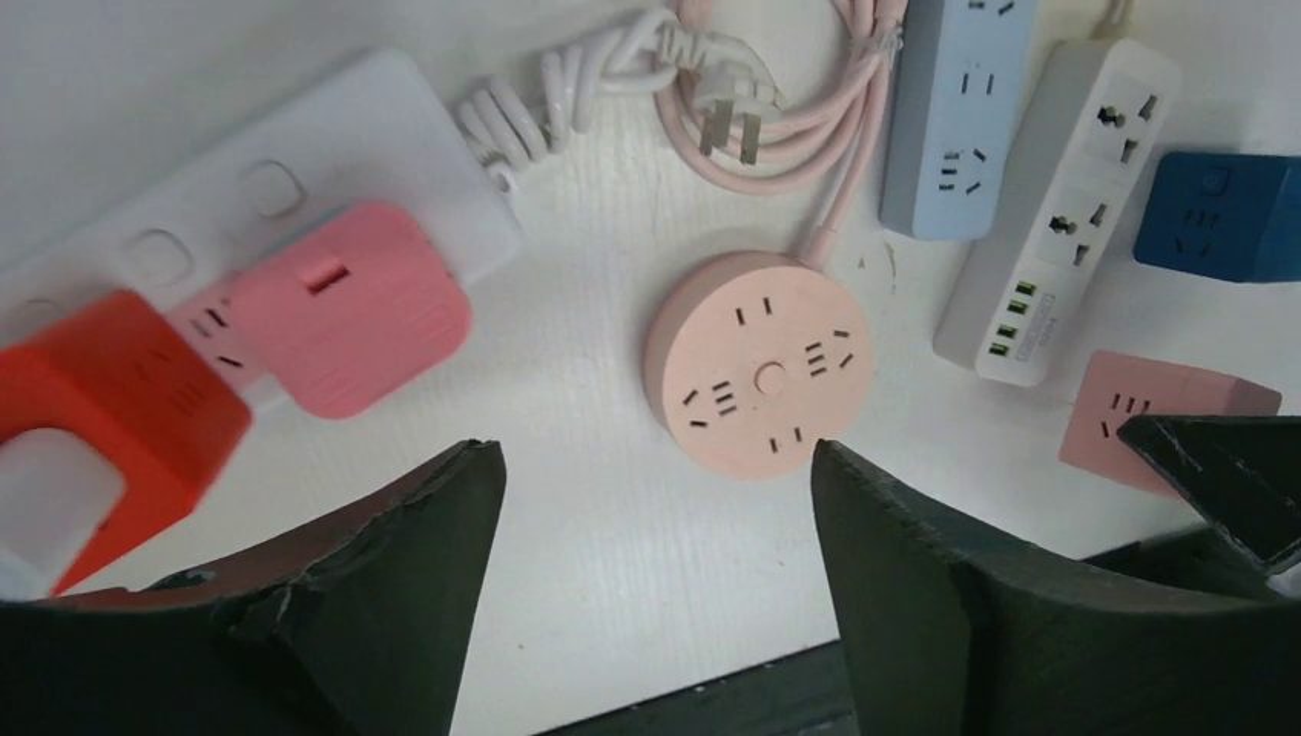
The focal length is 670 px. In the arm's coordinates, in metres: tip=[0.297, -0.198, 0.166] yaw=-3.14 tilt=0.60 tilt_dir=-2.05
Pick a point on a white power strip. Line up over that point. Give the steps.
White power strip: pixel (1108, 85)
Going straight down, the gripper lands at: (551, 305)
Gap right in the image ≈ 0.239 m
Gap up in the image ≈ 0.091 m
Image right, in the arm's axes = (cos(yaw), sin(yaw)) = (cos(-3.14), sin(-3.14)) = (-1.000, -0.002)
Image up, in the arm's axes = (-sin(yaw), cos(yaw)) = (0.002, -1.000)
Move = gap right * image right + gap up * image up = 0.239 * (-1.000, -0.002) + 0.091 * (0.002, -1.000) = (-0.239, -0.091) m
New position = tip + move = (0.297, -0.198) + (-0.239, -0.091) = (0.058, -0.289) m
Distance to move = sqrt((-0.239)^2 + (-0.091)^2) = 0.256 m
Lined up to begin with (within 0.02 m)? 0.256 >= 0.02, so no
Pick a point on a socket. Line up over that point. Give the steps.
Socket: pixel (964, 52)
Going straight down, the gripper lands at: (551, 305)
Gap right in the image ≈ 0.164 m
Gap up in the image ≈ 0.101 m
Image right, in the arm's axes = (cos(yaw), sin(yaw)) = (cos(-3.14), sin(-3.14)) = (-1.000, -0.002)
Image up, in the arm's axes = (-sin(yaw), cos(yaw)) = (0.002, -1.000)
Move = gap right * image right + gap up * image up = 0.164 * (-1.000, -0.002) + 0.101 * (0.002, -1.000) = (-0.164, -0.101) m
New position = tip + move = (0.297, -0.198) + (-0.164, -0.101) = (0.133, -0.299) m
Distance to move = sqrt((-0.164)^2 + (-0.101)^2) = 0.193 m
Lined up to begin with (within 0.02 m)? 0.193 >= 0.02, so no
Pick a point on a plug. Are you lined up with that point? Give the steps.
Plug: pixel (1221, 218)
Going straight down, the gripper lands at: (551, 305)
Gap right in the image ≈ 0.318 m
Gap up in the image ≈ 0.032 m
Image right, in the arm's axes = (cos(yaw), sin(yaw)) = (cos(-3.14), sin(-3.14)) = (-1.000, -0.002)
Image up, in the arm's axes = (-sin(yaw), cos(yaw)) = (0.002, -1.000)
Move = gap right * image right + gap up * image up = 0.318 * (-1.000, -0.002) + 0.032 * (0.002, -1.000) = (-0.318, -0.033) m
New position = tip + move = (0.297, -0.198) + (-0.318, -0.033) = (-0.021, -0.231) m
Distance to move = sqrt((-0.318)^2 + (-0.033)^2) = 0.320 m
Lined up (within 0.02 m)? 0.320 >= 0.02, so no
